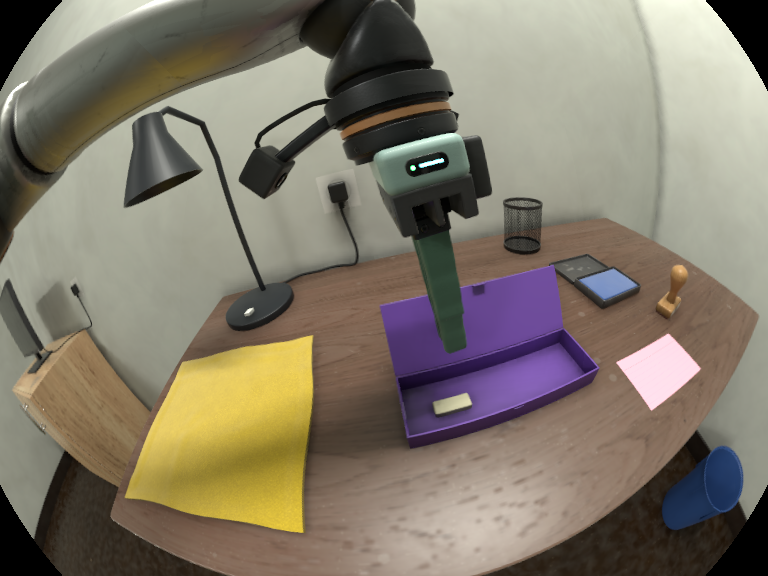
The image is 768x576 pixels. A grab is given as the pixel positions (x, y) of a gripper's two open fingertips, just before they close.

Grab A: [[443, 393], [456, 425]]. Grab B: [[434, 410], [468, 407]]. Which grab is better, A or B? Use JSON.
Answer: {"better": "A", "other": "finger_hits_object"}

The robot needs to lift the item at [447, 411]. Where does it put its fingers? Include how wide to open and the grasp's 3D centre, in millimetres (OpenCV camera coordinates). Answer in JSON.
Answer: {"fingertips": [[447, 393], [457, 424]], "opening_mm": 38, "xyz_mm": [65, 115, 225]}

